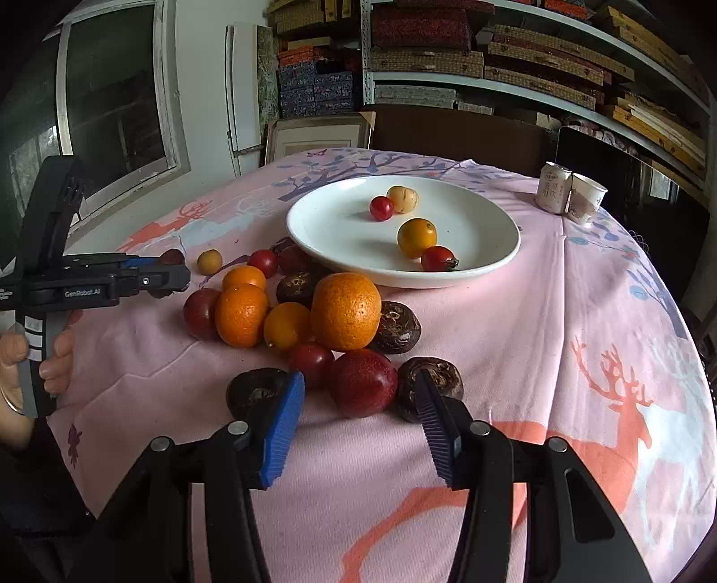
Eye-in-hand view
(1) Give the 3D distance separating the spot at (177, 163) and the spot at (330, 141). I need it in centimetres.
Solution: 82.0 centimetres or so.
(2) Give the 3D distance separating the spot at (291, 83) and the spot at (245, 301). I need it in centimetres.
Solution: 172.6 centimetres or so.
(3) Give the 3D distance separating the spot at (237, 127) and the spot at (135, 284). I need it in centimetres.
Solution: 154.6 centimetres or so.
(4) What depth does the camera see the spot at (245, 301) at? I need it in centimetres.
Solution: Roughly 17.6 centimetres from the viewpoint.
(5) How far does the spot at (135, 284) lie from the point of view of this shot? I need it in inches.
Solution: 5.7 inches.
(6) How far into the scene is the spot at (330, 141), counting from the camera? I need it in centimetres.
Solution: Approximately 123.5 centimetres.
